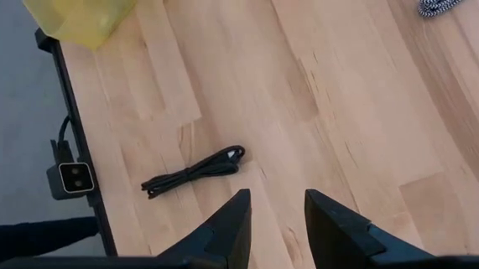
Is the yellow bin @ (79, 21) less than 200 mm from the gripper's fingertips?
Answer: no
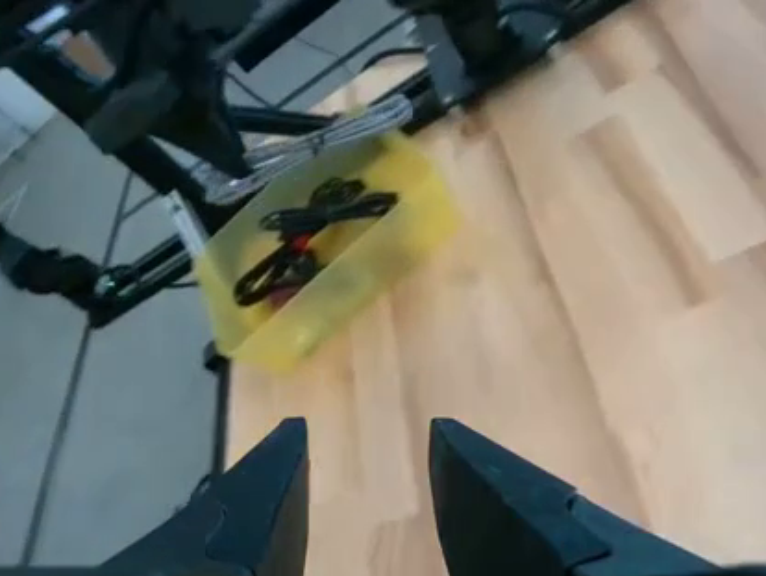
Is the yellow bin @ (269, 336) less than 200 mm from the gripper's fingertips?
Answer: no
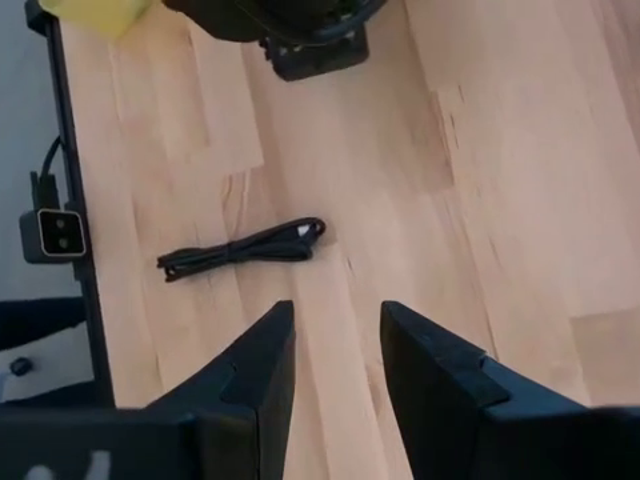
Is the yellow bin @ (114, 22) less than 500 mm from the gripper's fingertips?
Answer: yes
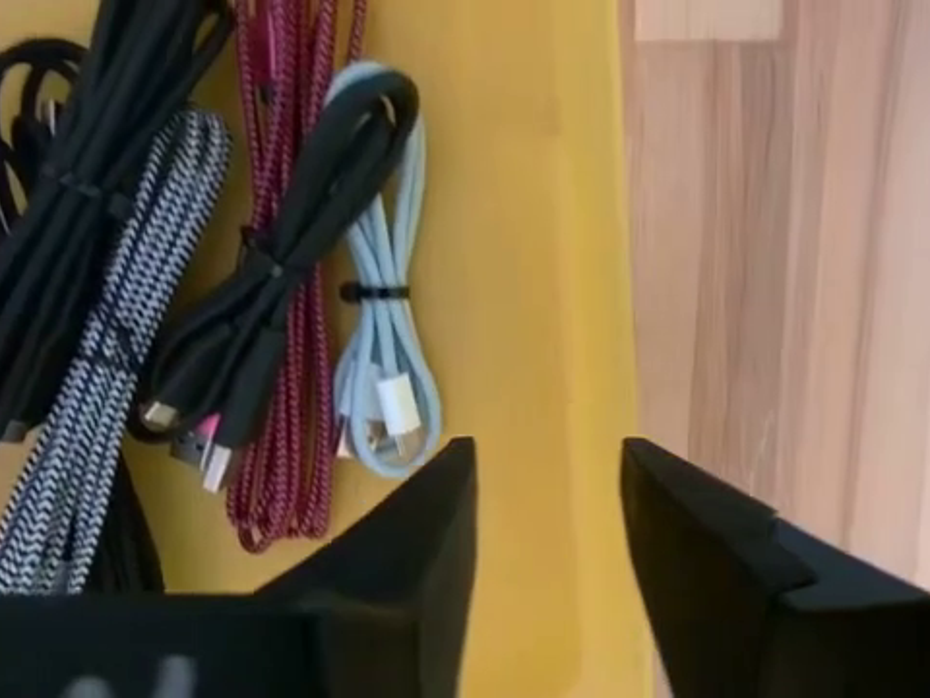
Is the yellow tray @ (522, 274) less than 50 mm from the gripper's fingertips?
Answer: no
